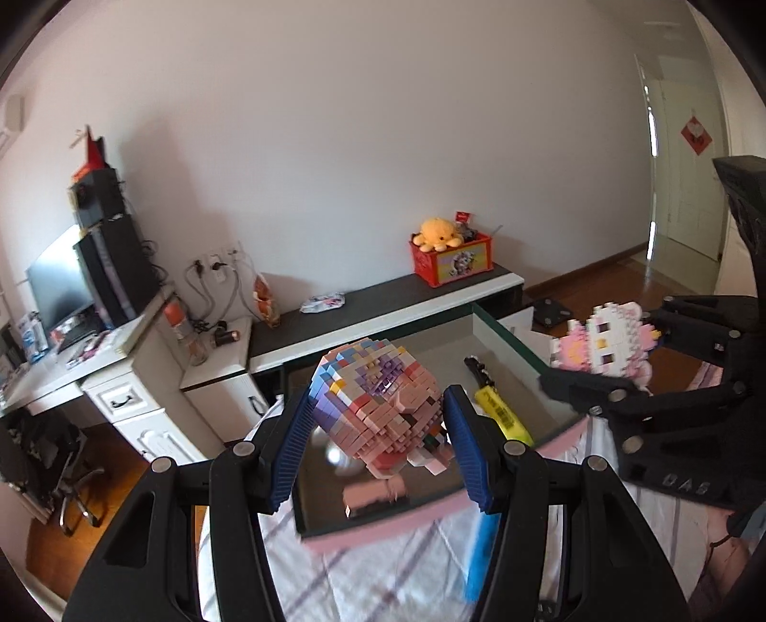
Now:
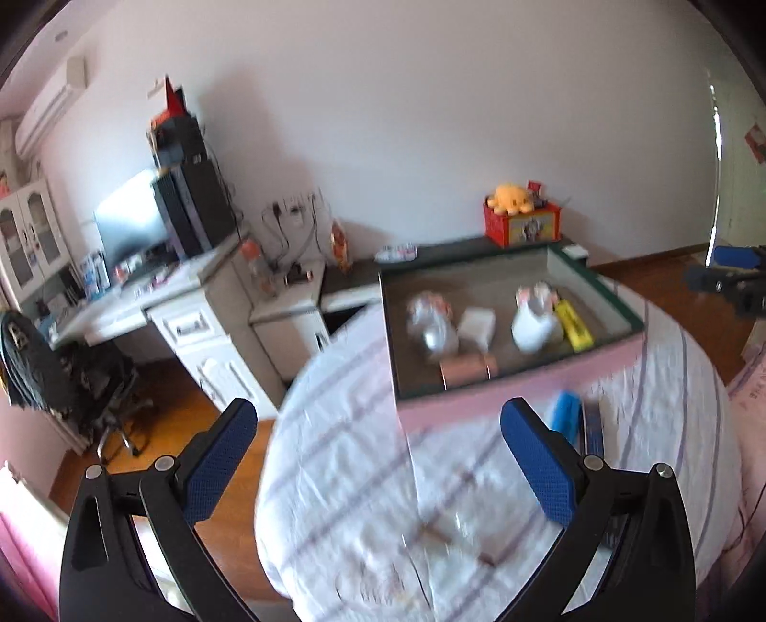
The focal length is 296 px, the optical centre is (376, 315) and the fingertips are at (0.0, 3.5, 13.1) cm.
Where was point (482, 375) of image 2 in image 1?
[388, 500]
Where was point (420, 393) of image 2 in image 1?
[320, 530]
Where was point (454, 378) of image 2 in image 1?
[358, 506]
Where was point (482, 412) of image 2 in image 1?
[398, 532]
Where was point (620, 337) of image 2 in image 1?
[558, 432]
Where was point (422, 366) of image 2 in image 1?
[331, 477]
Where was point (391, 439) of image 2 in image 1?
[307, 560]
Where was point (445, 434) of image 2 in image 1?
[363, 552]
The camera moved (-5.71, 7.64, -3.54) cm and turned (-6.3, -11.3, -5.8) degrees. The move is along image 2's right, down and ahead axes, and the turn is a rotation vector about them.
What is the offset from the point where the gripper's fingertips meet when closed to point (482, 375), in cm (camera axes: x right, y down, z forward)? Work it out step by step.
Same point in image 1: (388, 500)
Lens distortion: too large to triangulate
Depth: about 24.7 cm
Right of the camera: about 9.5 cm
Down from the camera: about 5.4 cm
From the fingertips = (right, down, depth) - fingertips = (9.5, 5.4, 24.7) - (0.0, 3.5, 13.1) = (9.5, 1.9, 11.6) cm
If I closed now, would that point be between the fingertips? no
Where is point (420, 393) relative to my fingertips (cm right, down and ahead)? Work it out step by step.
Same point in image 1: (320, 530)
Lens distortion: too large to triangulate
Depth: about 24.0 cm
Right of the camera: about 3.7 cm
Down from the camera: about 6.6 cm
From the fingertips = (right, down, depth) - fingertips = (3.7, 6.6, 24.0) - (0.0, 3.5, 13.1) = (3.7, 3.1, 10.9) cm
If I closed now, would that point be between the fingertips? no
